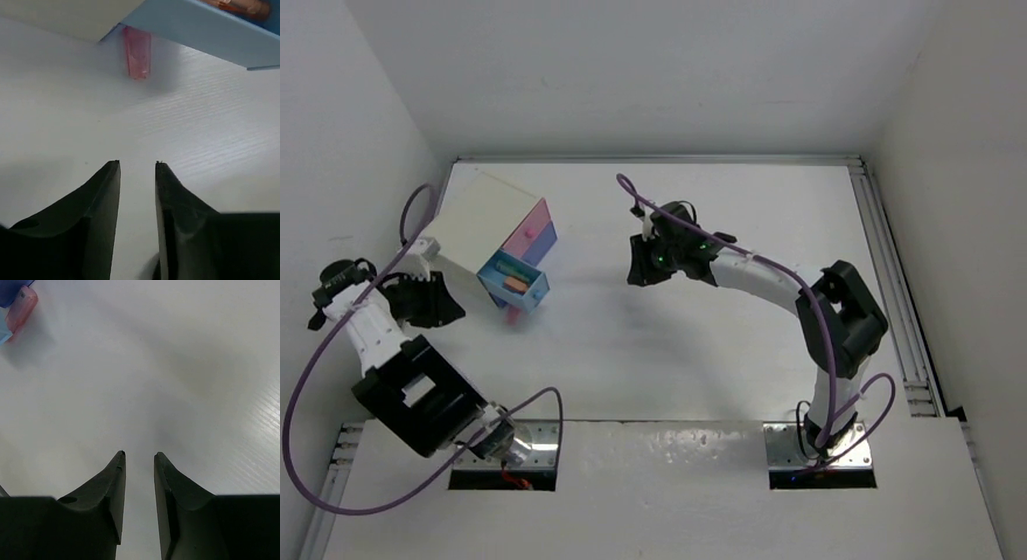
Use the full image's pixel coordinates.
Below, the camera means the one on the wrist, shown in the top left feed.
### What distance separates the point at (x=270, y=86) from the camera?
12.7 inches.

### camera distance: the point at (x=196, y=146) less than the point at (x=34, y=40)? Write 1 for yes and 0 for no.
0

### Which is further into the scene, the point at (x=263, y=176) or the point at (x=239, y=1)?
The point at (x=263, y=176).

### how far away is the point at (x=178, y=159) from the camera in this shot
12.1 inches.

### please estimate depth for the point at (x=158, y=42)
11.1 inches.

